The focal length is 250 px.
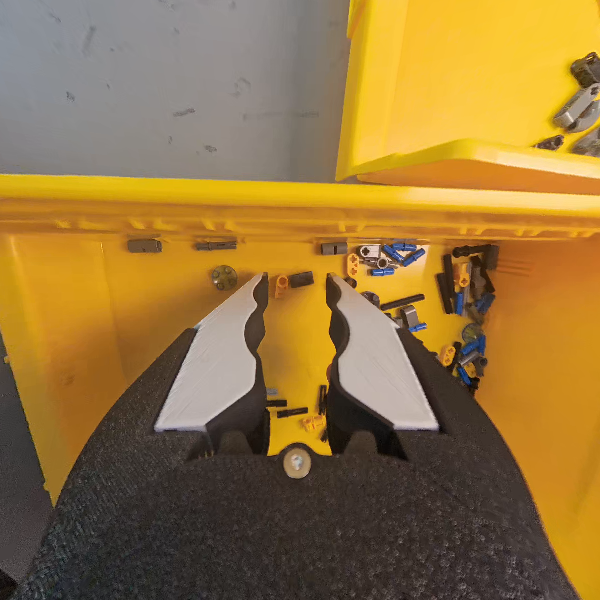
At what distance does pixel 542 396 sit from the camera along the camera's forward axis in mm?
153

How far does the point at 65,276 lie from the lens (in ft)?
0.420

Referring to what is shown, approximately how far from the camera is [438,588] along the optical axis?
37 millimetres

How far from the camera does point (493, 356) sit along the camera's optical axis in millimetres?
184

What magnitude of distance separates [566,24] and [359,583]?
26.5 centimetres

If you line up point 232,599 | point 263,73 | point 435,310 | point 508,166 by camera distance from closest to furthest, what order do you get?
point 232,599, point 508,166, point 263,73, point 435,310

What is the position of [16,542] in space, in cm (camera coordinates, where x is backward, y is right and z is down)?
(-20.0, -22.5, 19.2)

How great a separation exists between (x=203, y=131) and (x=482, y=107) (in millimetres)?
164

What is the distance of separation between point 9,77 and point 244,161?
12.1 centimetres

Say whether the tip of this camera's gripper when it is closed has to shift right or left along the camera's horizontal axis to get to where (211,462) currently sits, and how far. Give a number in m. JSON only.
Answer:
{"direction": "left", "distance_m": 0.018}

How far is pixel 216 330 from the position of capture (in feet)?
0.302

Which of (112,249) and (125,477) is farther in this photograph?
(112,249)

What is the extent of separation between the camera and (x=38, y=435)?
0.125m

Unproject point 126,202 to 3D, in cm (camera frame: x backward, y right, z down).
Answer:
(-6.0, -4.2, -2.3)

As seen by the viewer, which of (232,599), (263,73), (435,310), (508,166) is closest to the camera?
(232,599)

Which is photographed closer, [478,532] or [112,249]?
[478,532]

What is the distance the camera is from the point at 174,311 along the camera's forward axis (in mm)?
164

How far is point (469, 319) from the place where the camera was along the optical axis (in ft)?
0.611

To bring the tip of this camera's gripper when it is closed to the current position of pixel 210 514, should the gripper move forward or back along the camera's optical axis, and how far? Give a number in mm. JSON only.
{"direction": "back", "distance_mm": 108}

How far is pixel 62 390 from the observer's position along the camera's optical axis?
12.7 cm

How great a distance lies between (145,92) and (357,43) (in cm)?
11.2

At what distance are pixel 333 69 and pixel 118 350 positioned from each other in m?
0.216

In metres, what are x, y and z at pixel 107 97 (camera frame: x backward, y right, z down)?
(-0.135, -0.103, -0.108)

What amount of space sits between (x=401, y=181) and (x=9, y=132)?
20.2 centimetres

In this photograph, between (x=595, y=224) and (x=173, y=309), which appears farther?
(x=173, y=309)

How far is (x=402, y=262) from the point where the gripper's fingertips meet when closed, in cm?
7.1

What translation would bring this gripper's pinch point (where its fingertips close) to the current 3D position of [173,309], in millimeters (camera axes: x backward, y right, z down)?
(-11, -82, 21)
